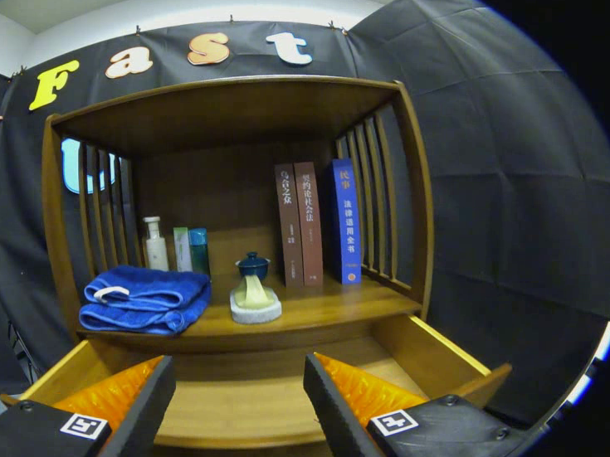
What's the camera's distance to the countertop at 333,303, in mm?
approx. 410 millimeters
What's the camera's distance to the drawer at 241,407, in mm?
approx. 287 millimeters
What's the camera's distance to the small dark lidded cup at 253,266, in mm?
approx. 542 millimeters
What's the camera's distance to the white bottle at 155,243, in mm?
approx. 504 millimeters
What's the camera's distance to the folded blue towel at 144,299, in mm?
approx. 317 millimeters
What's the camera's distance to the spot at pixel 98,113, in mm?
approx. 275 millimeters
